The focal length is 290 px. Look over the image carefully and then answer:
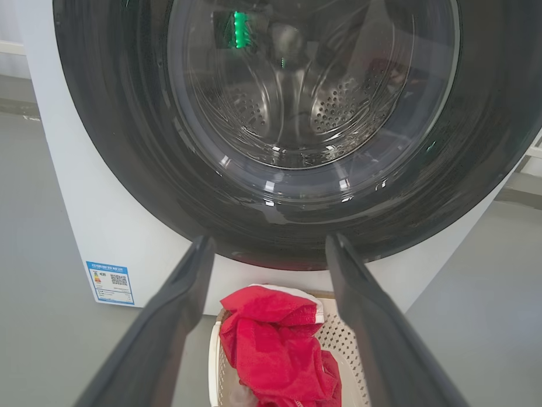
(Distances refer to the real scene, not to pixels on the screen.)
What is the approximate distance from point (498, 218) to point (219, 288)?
3.756 ft

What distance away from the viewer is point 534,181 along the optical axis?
131.4 cm

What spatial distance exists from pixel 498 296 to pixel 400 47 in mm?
773

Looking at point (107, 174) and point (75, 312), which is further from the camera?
point (75, 312)

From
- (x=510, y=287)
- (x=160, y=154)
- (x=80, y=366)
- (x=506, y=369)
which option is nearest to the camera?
(x=160, y=154)

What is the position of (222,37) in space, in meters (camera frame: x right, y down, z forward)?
(-0.052, -0.178, 0.298)

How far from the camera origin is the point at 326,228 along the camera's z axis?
37.2 cm

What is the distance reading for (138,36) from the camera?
0.263 metres

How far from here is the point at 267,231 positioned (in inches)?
14.76

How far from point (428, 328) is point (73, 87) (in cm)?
75.4

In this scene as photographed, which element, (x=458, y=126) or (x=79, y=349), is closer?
(x=458, y=126)

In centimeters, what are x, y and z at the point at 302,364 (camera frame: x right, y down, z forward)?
(4.1, 20.7, 36.8)

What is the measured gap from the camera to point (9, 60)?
1023mm

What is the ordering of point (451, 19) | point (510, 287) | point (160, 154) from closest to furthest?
point (451, 19) → point (160, 154) → point (510, 287)

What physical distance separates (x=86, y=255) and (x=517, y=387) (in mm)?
836

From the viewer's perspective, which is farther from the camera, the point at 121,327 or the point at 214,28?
the point at 121,327

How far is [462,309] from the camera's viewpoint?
685mm

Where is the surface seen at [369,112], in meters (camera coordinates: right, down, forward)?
(0.119, -0.108, 0.335)

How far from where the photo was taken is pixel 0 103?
95.3 centimetres

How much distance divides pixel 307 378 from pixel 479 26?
41.8 cm

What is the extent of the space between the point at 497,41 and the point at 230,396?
0.507 metres

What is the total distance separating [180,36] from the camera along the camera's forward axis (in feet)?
0.938

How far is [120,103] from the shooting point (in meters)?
0.283
